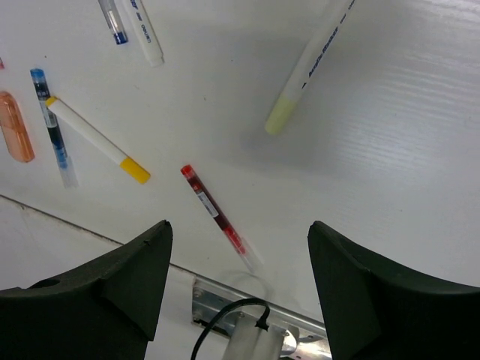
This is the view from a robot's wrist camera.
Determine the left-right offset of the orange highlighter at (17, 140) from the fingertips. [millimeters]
left 254mm
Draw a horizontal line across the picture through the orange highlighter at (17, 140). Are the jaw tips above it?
no
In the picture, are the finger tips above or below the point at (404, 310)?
above
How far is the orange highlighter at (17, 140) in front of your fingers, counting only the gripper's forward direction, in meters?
~0.18m
